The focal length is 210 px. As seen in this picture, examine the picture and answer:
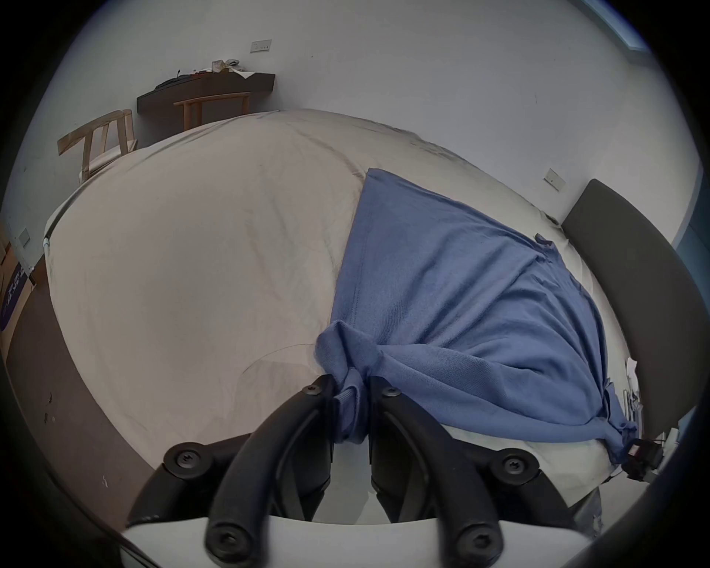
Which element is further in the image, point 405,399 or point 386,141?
point 386,141

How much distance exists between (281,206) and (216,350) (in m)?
0.179

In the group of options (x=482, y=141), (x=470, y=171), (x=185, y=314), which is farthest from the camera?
(x=482, y=141)

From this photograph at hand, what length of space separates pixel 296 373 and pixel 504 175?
154.2 centimetres

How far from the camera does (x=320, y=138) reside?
484mm

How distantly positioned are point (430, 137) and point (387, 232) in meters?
1.230

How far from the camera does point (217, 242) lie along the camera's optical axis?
0.175 m

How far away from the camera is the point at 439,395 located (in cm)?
11.4

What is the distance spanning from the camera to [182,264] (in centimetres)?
14.8

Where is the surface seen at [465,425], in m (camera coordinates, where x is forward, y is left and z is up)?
(0.109, -0.075, -0.095)

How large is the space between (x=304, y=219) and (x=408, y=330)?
0.160 metres

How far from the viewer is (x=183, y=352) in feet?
0.354

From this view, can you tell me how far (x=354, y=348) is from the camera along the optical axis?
0.395ft

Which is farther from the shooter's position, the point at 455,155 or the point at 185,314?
the point at 455,155

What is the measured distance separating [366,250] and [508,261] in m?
0.232

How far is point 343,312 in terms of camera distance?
16.2cm

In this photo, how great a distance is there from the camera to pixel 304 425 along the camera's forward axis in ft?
0.205

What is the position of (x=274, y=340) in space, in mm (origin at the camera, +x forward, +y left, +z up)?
(135, 56, -38)

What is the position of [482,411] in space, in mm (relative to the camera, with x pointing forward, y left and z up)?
(113, -89, -89)

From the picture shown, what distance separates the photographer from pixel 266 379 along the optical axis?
4.58 inches

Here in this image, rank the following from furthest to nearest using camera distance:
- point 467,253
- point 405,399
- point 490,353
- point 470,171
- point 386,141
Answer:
1. point 470,171
2. point 386,141
3. point 467,253
4. point 490,353
5. point 405,399

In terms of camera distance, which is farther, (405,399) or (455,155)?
(455,155)

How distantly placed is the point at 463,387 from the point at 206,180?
0.394m
